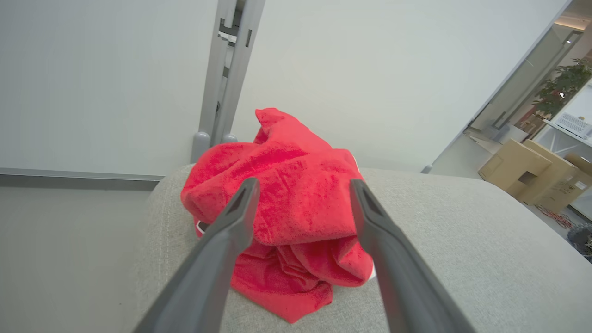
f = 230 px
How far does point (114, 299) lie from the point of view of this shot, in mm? approximately 445 mm
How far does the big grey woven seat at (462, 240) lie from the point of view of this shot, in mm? approximately 364 mm
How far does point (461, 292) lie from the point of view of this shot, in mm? approximately 269 mm
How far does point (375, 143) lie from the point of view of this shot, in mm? approximately 808 mm
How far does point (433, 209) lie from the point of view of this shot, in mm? approximately 420 mm
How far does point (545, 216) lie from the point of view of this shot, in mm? approximately 1691 mm
